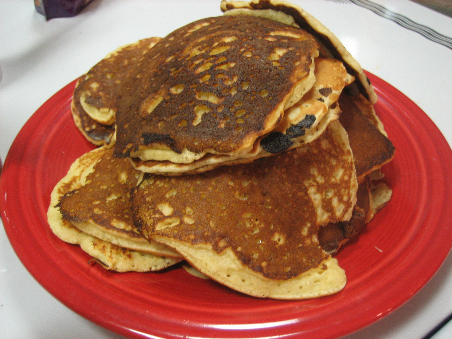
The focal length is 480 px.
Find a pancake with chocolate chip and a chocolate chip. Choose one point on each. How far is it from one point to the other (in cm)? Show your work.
Pancake with chocolate chip: at (258, 217), depth ≈ 28.5 cm
Chocolate chip: at (276, 142), depth ≈ 27.0 cm
Gap across the image ≈ 4.4 cm
Depth gap = 28.5 - 27.0 = 1.5 cm
Total distance = sqrt(gap across the image^2 + depth gap^2) = sqrt(4.4^2 + 1.5^2) = 4.6 cm
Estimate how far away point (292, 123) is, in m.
0.27
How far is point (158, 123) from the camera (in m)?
0.28
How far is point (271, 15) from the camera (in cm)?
33.0
